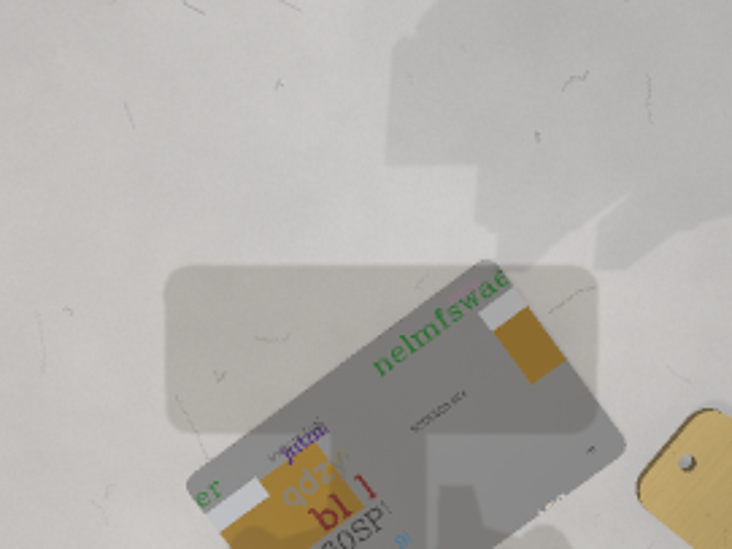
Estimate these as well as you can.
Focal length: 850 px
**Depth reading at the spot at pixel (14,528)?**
19.4 cm

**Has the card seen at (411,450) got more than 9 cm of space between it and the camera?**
yes

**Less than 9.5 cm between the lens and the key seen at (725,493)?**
no

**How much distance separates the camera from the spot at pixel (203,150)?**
19.1 cm

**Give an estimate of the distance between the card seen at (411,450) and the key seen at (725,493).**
7.0 cm

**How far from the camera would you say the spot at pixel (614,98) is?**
18.6 cm

